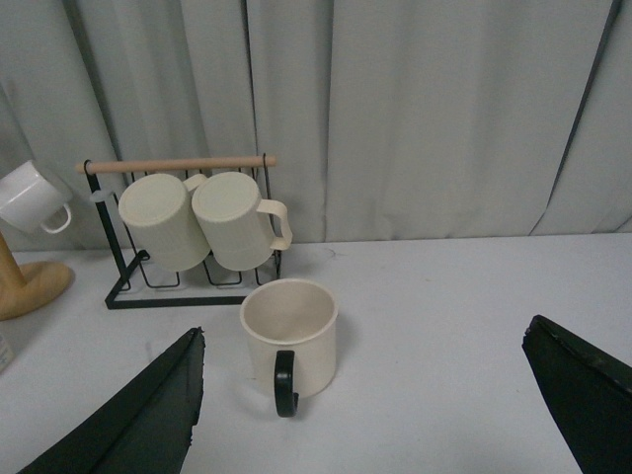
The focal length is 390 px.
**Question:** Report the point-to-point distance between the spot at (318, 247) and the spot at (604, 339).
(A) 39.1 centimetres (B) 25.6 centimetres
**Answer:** (A)

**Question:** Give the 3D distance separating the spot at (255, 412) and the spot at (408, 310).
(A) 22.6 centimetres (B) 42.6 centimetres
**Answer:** (A)

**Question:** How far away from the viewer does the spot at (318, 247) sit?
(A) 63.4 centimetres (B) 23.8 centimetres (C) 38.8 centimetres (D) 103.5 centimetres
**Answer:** (A)

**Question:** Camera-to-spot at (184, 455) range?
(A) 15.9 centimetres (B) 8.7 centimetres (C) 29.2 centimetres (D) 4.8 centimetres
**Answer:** (B)

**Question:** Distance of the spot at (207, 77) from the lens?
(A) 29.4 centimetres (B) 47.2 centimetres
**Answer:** (B)

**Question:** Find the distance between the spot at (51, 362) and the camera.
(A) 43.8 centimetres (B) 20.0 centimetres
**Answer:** (A)

